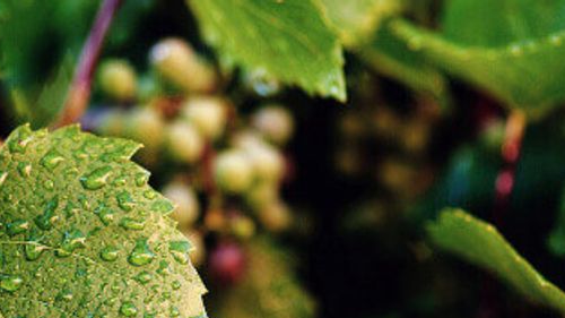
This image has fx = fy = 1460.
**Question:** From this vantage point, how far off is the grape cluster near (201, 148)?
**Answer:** approx. 0.446 m

